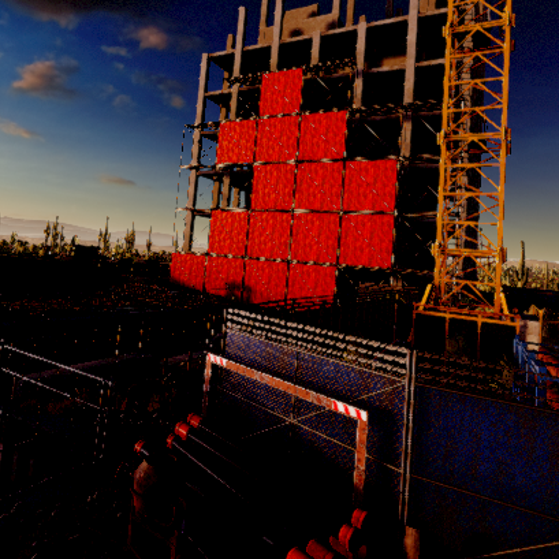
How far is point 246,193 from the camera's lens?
43367 mm

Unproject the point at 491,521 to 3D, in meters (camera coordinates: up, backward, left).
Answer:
(-2.76, -5.66, -2.45)

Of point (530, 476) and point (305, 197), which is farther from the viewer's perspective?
point (305, 197)

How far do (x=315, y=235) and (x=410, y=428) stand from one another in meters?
28.3

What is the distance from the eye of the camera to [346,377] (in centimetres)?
675

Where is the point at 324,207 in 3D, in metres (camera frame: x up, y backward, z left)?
(5.69, -33.39, -3.44)

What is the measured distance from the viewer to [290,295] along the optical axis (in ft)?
114

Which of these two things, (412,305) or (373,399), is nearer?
(373,399)

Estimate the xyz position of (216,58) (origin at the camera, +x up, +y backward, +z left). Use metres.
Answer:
(22.32, -41.20, 6.30)

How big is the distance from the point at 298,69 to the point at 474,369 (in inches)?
1051

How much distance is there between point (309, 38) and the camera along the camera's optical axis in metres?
36.4

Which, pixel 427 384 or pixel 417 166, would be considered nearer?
pixel 427 384

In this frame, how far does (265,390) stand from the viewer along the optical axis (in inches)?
315

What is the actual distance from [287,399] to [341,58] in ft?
128

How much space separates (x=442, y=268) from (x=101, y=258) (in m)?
29.2

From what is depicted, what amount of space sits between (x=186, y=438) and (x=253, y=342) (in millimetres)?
2049

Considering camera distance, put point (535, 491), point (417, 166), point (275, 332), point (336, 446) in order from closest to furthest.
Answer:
point (535, 491) < point (336, 446) < point (275, 332) < point (417, 166)

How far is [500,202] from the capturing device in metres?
18.3

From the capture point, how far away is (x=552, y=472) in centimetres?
537

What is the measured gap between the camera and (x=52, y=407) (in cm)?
1003

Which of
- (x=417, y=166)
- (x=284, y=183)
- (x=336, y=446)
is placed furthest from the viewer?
(x=284, y=183)

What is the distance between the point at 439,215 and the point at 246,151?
2136 cm

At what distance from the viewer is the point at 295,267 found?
113ft
